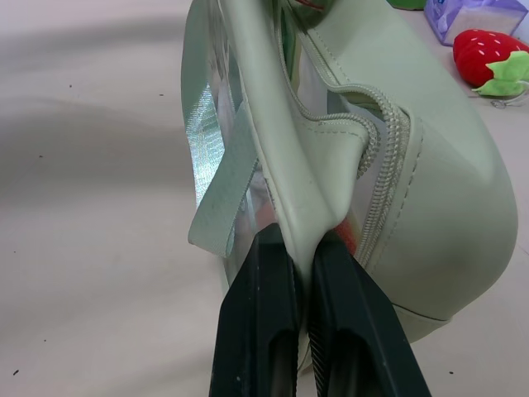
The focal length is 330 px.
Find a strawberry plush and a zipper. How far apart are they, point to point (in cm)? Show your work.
Strawberry plush: at (491, 59), depth ≈ 39.7 cm
Zipper: at (397, 121), depth ≈ 8.2 cm
Gap in the image plane ≈ 28.8 cm
Depth gap = 39.7 - 8.2 = 31.5 cm
Straight-line distance = sqrt(gap in the image plane^2 + depth gap^2) = sqrt(28.8^2 + 31.5^2) = 42.7 cm
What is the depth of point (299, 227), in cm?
7.3
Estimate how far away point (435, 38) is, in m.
0.527
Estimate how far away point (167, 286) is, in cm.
20.7
